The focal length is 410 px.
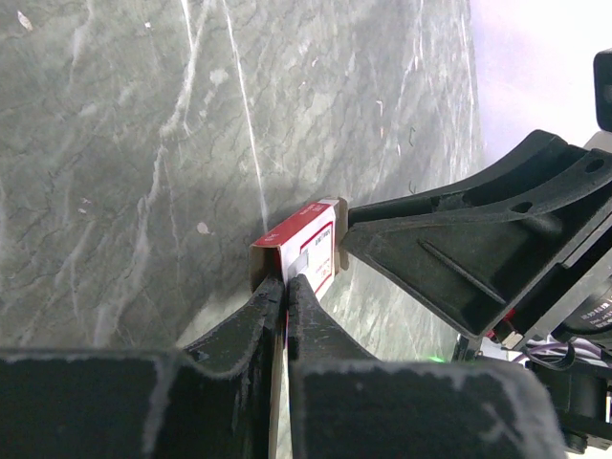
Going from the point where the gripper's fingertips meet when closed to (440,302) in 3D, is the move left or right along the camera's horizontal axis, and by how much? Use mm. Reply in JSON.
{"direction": "right", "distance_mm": 71}

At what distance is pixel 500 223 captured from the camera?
18.3 cm

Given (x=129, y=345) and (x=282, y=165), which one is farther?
(x=282, y=165)

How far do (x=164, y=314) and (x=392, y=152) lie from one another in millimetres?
201

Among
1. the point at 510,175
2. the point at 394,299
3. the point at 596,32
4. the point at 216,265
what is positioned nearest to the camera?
the point at 216,265

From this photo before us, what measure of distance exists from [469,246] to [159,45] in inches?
5.92

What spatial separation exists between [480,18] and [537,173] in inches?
13.94

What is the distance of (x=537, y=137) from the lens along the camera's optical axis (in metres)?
0.22

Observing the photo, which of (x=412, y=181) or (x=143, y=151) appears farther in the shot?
(x=412, y=181)

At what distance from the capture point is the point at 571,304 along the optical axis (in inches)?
7.16

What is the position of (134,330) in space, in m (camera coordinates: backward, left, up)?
(-0.125, 0.052, -0.031)

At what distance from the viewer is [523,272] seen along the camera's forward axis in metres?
0.18

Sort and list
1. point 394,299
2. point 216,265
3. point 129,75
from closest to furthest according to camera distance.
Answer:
point 129,75 → point 216,265 → point 394,299

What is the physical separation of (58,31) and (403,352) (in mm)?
301

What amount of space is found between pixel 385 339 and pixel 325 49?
0.20m

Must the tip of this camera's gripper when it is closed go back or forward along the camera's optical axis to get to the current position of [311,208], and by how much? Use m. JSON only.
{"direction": "forward", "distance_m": 0.032}

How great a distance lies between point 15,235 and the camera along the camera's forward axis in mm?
97

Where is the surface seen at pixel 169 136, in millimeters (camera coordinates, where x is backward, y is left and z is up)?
(-131, 43, 30)

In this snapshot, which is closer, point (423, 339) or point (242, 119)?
point (242, 119)

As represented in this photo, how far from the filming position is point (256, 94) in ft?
0.54

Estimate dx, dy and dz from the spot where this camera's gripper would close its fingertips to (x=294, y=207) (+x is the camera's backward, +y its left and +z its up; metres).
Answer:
(-0.041, -0.001, 0.028)

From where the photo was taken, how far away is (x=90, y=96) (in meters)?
0.11

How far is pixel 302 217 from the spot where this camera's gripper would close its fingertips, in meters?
0.03

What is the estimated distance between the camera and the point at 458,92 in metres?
0.42

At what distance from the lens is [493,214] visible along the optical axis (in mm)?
180

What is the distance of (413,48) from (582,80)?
30.4cm

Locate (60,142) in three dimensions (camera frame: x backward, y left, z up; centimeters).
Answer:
(-10.4, 6.2, 2.2)
